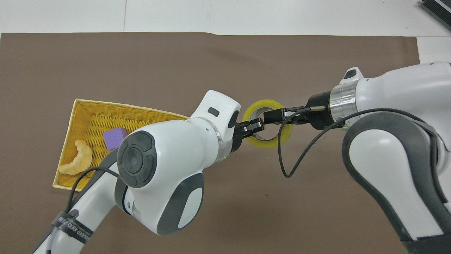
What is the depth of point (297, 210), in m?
0.846
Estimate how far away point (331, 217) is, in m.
0.844
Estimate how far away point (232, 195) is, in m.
0.850
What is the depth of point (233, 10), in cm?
95.2
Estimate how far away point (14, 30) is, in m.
0.934
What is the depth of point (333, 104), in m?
0.436
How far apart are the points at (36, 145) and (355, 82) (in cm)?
101.0
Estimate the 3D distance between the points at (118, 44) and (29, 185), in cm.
59.3
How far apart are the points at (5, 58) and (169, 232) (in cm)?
103.7
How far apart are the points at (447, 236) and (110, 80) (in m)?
0.964
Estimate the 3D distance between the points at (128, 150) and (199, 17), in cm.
77.9
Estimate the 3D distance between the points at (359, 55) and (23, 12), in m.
1.321
